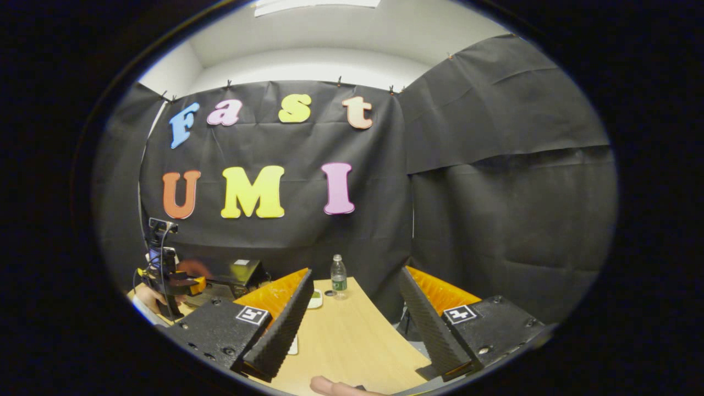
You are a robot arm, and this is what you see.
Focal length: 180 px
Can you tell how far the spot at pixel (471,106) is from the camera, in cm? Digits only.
53.9
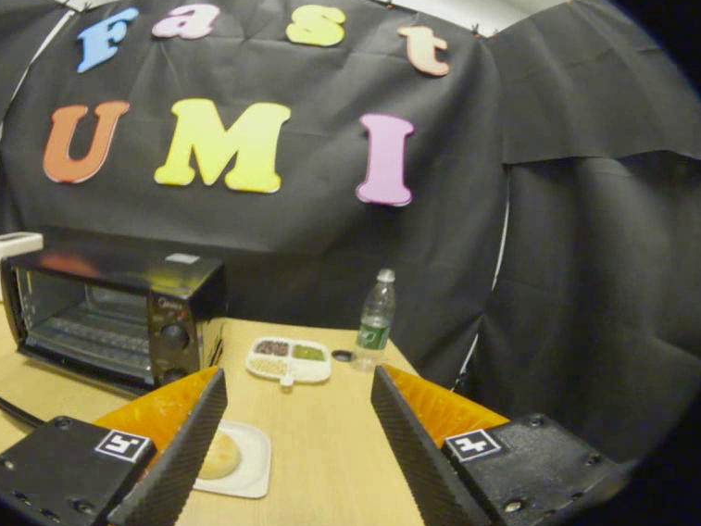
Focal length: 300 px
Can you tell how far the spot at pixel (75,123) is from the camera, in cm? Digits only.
52.3
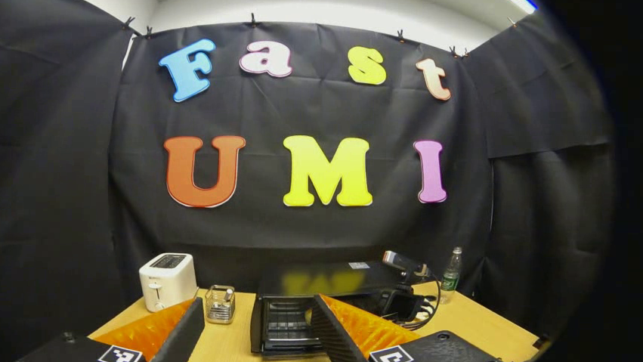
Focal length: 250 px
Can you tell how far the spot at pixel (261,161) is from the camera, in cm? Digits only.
81.0
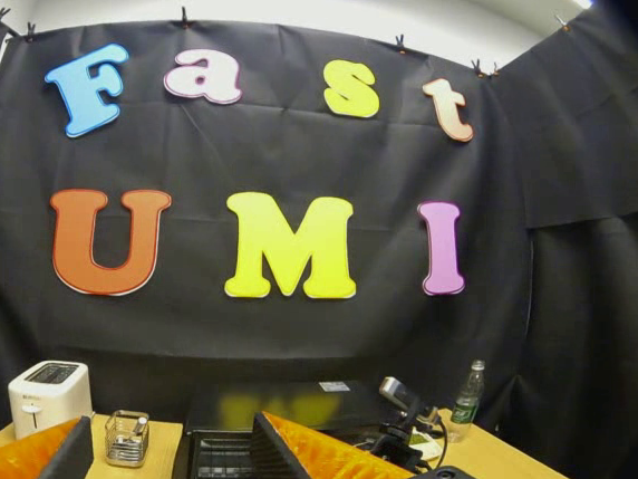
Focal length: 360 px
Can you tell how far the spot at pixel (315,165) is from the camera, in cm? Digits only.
94.3
